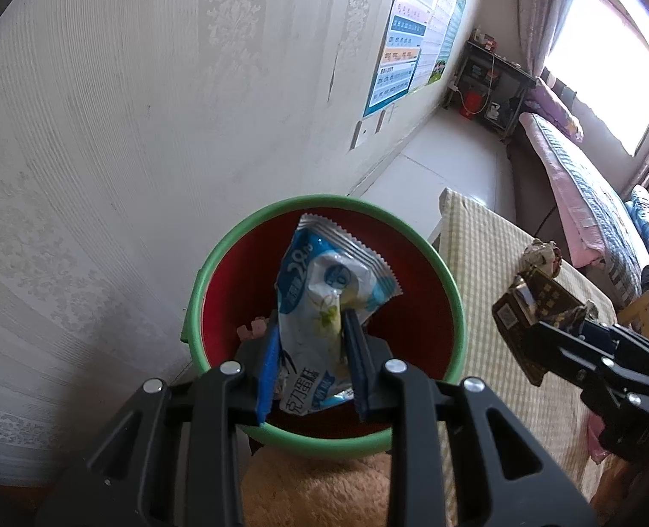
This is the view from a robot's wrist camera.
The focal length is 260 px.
<question>What is the distance between the camera and the green bin near (198, 282), in cm? Reply in plain English.</question>
<answer>Roughly 20.9 cm from the viewpoint.</answer>
<question>What is the distance between the camera and the snack wrapper near (330, 282), in cm? Reply in plain English.</question>
<answer>Roughly 11.7 cm from the viewpoint.</answer>
<question>What is the distance between the camera and pixel (478, 240), in cm? Reply in plain English.</question>
<answer>Roughly 32.7 cm from the viewpoint.</answer>
<question>What is the distance between the camera and pixel (289, 278), in cm? Reply in plain English.</question>
<answer>Roughly 11.8 cm from the viewpoint.</answer>
<question>What is the distance between the camera and pixel (407, 173), in cm? Reply in plain English.</question>
<answer>Roughly 116.8 cm from the viewpoint.</answer>
<question>What is the distance between the camera and pixel (132, 382), in cm? Reply in plain English.</question>
<answer>Roughly 32.6 cm from the viewpoint.</answer>
